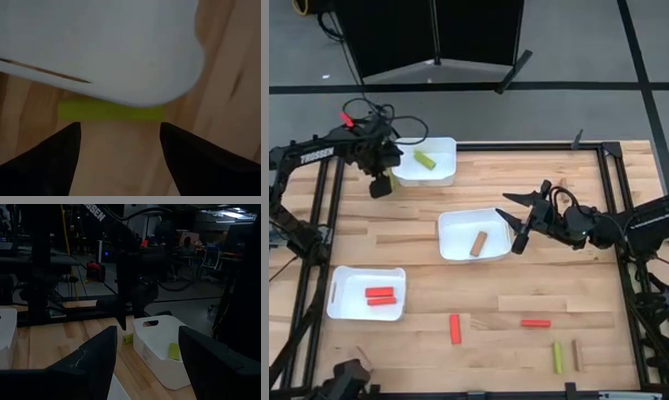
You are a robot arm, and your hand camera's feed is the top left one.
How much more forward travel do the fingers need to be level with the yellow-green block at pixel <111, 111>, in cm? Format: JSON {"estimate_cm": 3.1}
